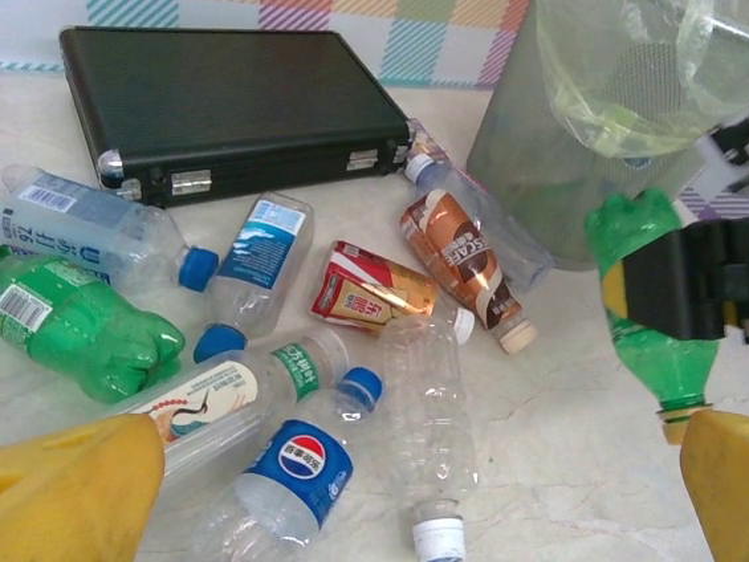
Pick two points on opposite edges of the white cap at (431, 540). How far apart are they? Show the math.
Actual span ≈ 2.9 cm
Opposite edges: (414, 540), (463, 540)
Apparent span = 463 - 414 = 49 px
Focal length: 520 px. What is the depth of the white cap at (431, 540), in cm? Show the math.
Distance from the camera = focal length × actual span / apparent span = 520 × 2.9 / 49 = 30.8 cm
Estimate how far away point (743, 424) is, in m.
0.08
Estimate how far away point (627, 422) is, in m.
0.46
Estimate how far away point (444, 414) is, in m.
0.34
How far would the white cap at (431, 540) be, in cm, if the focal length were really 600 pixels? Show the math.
Distance from the camera = focal length × actual span / apparent span = 600 × 2.9 / 49 = 35.5 cm
